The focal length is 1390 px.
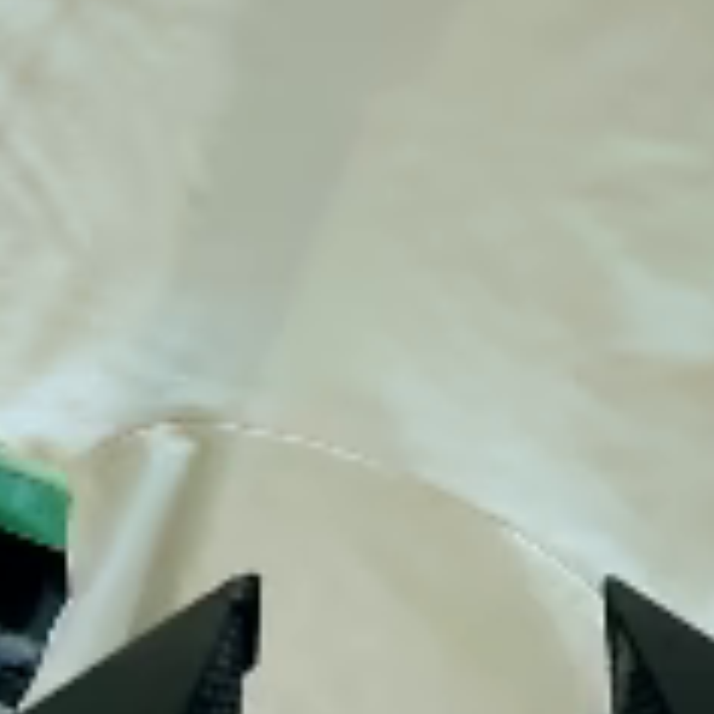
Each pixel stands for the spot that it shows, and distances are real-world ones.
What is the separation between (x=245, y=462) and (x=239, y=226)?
3.03 inches

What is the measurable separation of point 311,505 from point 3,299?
143mm

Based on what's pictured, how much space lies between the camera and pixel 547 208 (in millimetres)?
408

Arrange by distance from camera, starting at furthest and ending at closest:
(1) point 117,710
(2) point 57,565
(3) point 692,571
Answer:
(2) point 57,565
(3) point 692,571
(1) point 117,710

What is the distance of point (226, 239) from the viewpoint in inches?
17.99

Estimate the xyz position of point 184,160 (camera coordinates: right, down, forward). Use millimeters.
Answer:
(-57, -64, 463)

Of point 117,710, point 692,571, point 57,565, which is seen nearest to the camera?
point 117,710

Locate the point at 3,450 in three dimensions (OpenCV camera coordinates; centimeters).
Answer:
(-13.3, 3.5, 52.4)

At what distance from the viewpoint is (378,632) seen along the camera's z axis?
43.6cm

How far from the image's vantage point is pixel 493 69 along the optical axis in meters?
0.414

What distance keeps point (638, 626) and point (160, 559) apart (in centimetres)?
32.8

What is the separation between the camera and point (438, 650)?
428 millimetres

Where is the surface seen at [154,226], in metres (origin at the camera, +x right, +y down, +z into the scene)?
(-0.068, -0.043, 0.469)

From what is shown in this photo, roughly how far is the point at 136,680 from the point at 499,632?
301 millimetres

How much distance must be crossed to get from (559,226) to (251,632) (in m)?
0.267

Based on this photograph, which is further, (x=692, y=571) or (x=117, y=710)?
(x=692, y=571)

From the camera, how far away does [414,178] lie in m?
0.426

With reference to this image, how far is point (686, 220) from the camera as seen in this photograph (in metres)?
0.390

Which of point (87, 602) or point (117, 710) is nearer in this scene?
point (117, 710)

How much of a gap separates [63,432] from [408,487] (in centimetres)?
13.7

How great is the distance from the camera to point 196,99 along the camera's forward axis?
1.508ft

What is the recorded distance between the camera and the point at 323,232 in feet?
1.444
